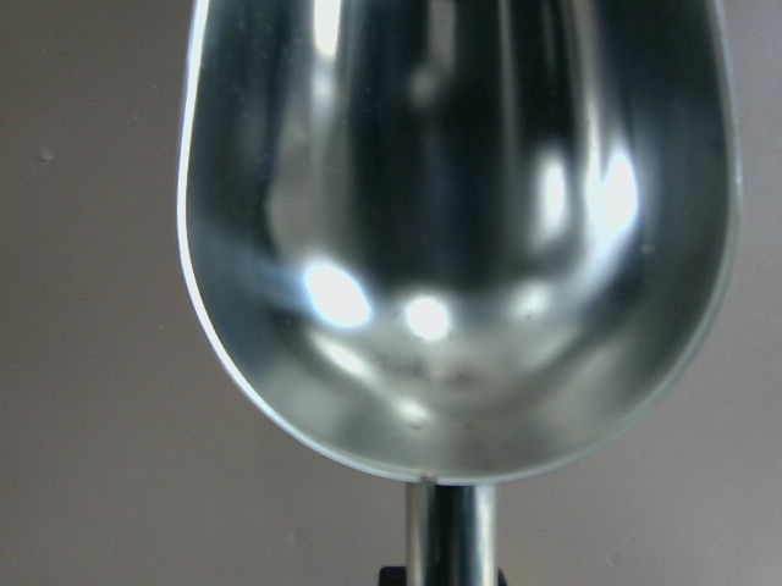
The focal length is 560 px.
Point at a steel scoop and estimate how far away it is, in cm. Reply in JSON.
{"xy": [457, 210], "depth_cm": 15.1}
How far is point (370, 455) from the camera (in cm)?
12.7
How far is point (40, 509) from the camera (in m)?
0.306
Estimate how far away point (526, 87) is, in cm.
14.9
